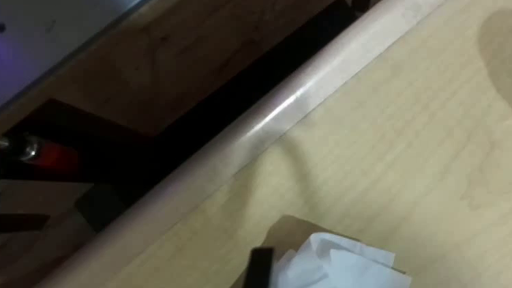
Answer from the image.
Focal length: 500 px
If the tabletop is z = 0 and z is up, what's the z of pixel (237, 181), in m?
about 0.000 m
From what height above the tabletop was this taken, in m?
about 0.296 m
